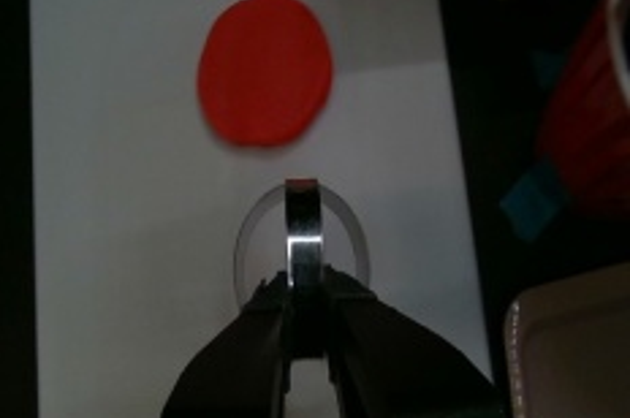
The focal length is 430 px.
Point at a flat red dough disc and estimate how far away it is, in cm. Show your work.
Position in the image: (267, 69)
Edges: (199, 69), (332, 69)
Span in the image = 332 − 199 = 133 px
True span ≈ 8.0 cm
Depth = focal length × true span / span in the image = 430 × 8.0 / 133 = 25.9 cm
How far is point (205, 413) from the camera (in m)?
0.074
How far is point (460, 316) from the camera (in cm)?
23.3
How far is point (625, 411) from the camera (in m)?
0.226
